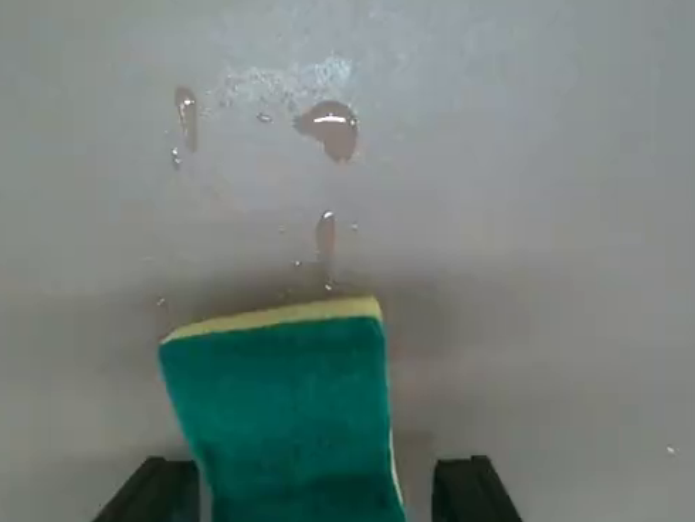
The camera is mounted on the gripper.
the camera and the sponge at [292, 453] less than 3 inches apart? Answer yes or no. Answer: no
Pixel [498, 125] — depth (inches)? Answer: 7.2
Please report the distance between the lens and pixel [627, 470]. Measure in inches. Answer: 7.9
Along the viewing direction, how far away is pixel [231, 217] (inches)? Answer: 7.3
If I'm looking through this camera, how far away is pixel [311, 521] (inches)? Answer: 6.7
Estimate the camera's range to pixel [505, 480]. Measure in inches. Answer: 7.9
